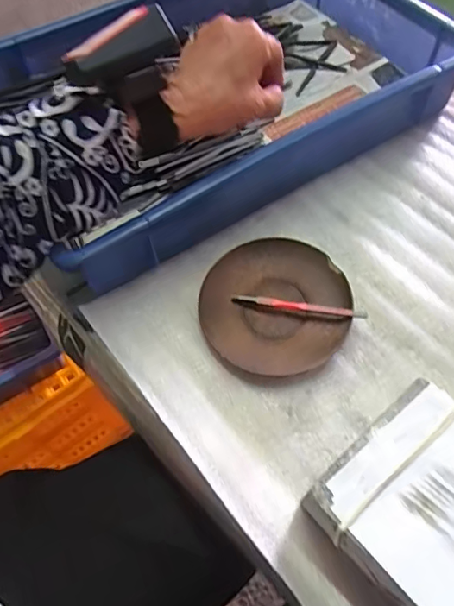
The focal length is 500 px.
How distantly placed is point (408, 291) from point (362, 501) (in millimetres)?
182

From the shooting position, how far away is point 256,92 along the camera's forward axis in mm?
354

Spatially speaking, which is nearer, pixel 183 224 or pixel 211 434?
pixel 211 434

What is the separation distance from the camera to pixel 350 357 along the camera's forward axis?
0.380m

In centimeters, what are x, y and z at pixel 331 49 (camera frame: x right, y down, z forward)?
(12.1, -29.2, 54.9)

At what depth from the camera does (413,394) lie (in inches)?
11.90

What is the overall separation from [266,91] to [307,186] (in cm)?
11.0

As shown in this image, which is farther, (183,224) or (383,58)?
(383,58)

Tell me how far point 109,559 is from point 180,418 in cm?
10.7

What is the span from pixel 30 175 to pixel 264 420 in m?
0.224

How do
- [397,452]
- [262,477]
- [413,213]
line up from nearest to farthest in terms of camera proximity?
[397,452], [262,477], [413,213]

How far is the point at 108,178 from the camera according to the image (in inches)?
12.85

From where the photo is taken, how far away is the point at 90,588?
0.358m

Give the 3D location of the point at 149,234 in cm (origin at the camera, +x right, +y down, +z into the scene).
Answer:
(-5.9, -5.3, 38.3)

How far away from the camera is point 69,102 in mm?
312

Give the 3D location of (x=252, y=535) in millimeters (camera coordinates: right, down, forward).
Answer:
(16, 138, 313)

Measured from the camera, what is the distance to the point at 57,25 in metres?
0.475

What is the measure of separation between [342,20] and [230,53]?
310 millimetres

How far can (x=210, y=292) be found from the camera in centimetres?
39.3

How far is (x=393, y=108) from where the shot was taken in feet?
1.407

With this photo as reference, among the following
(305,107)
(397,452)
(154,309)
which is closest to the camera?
(397,452)
